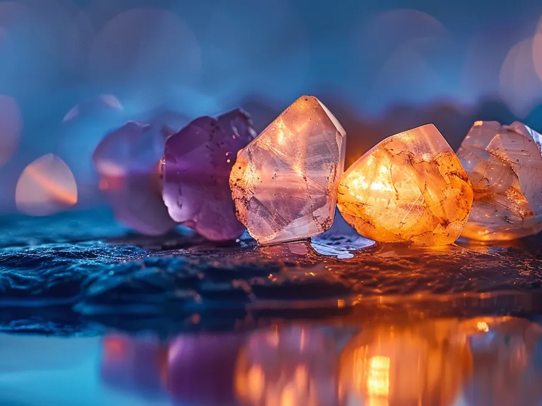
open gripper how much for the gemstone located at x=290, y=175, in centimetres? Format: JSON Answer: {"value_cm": 1.8}
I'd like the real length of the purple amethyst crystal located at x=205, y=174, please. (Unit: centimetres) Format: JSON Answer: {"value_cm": 2.1}
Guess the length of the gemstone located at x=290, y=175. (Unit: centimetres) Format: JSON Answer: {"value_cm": 2.6}
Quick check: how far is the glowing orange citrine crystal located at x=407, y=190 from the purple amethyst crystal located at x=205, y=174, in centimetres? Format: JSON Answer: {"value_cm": 3.7}
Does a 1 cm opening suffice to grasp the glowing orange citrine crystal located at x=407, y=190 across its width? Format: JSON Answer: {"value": false}
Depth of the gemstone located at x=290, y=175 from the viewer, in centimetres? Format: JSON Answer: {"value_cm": 16.4}
